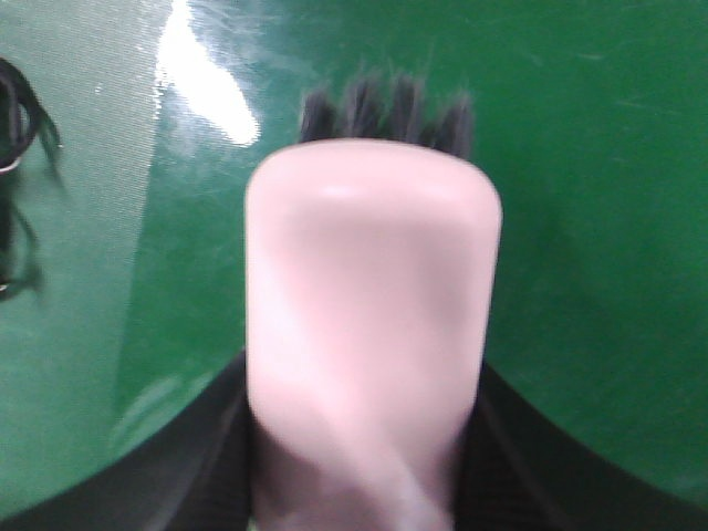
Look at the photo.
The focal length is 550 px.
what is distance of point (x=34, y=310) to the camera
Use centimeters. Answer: 25.6 centimeters
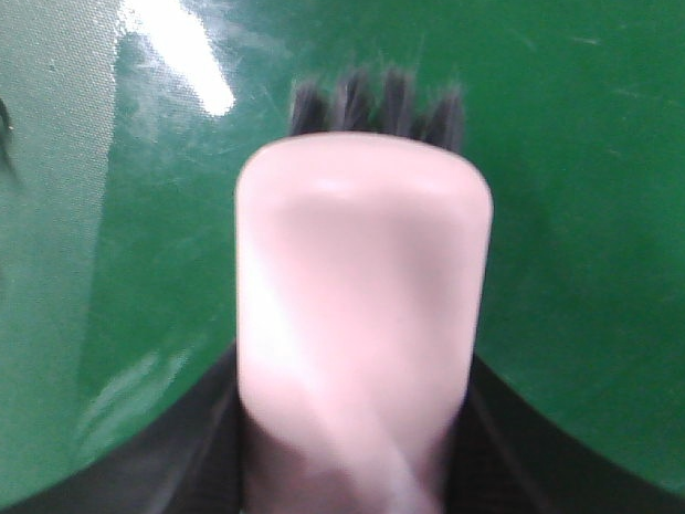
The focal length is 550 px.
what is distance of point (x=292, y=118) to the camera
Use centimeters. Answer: 18.0 centimeters
